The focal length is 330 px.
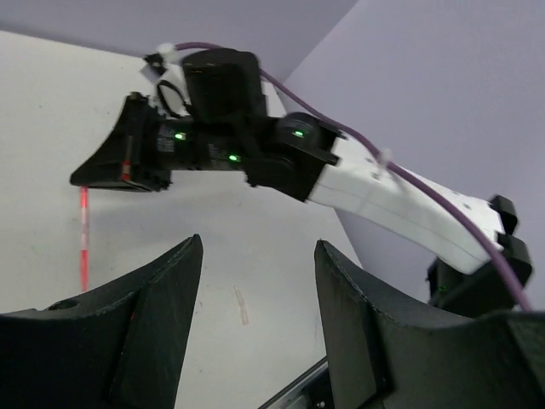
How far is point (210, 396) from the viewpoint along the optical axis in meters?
0.481

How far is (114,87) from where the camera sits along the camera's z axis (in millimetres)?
619

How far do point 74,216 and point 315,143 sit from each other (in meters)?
0.369

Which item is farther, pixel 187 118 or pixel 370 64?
pixel 370 64

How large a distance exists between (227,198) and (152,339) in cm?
58.8

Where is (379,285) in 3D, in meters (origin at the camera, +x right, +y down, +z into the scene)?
(0.030, 0.022, 0.093)

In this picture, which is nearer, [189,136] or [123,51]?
[189,136]

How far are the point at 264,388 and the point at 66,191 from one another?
433mm

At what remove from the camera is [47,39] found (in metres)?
0.578

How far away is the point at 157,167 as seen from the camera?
36.9cm

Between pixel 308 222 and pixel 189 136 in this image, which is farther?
pixel 308 222

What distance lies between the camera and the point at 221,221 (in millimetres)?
637

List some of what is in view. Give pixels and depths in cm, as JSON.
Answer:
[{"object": "red pen", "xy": [83, 243], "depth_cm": 46.6}]

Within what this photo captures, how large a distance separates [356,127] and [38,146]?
2.253 ft

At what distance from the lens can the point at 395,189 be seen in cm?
30.8

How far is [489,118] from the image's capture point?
65.7cm

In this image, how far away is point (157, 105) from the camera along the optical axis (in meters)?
0.380

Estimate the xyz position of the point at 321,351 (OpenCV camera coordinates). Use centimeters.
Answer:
(9.8, 28.2, 64.7)
